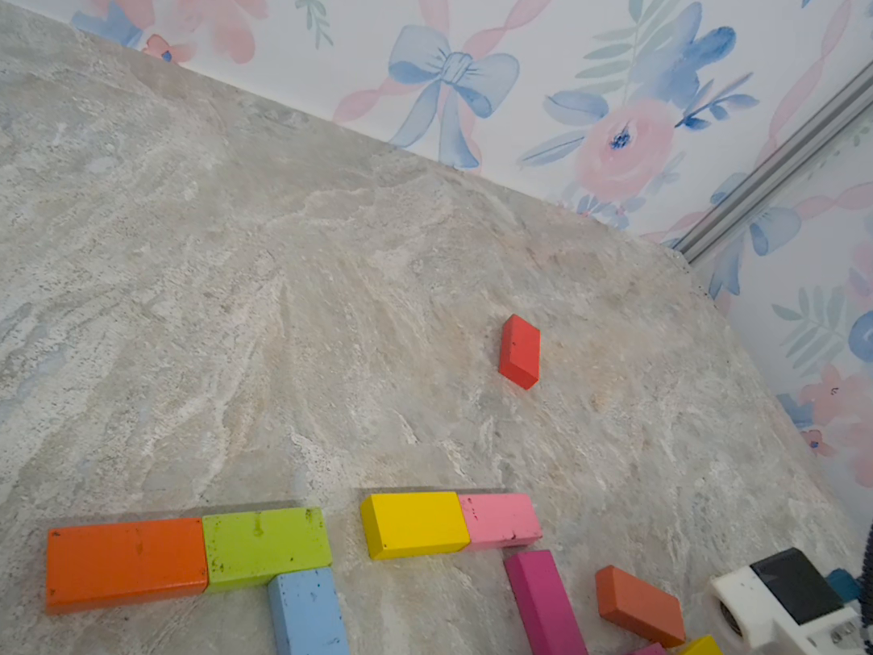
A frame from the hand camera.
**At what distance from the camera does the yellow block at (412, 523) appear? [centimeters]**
29.0

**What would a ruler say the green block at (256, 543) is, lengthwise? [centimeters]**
5.7

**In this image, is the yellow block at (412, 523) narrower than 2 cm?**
No

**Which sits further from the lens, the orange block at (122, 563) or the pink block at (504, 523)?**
pink block

